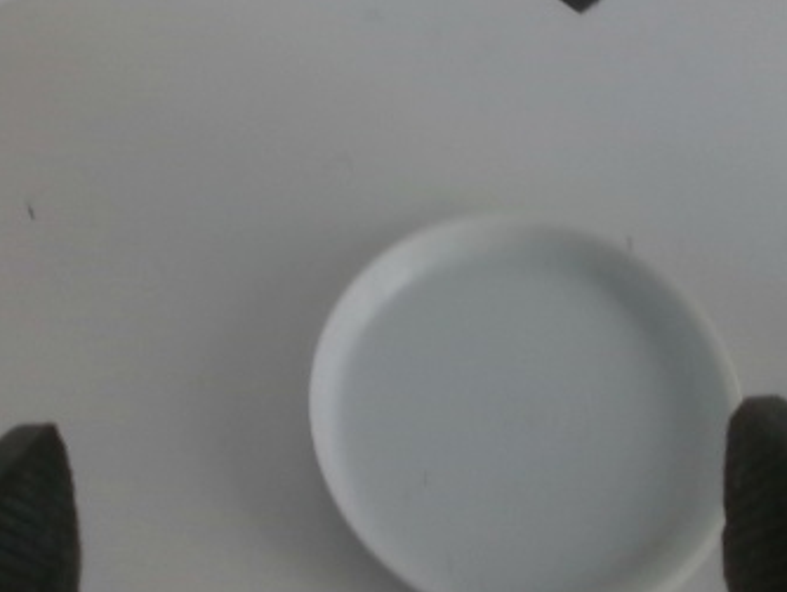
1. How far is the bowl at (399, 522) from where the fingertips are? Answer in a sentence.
The gap from the gripper tips to the bowl at (399, 522) is around 35.4 cm.
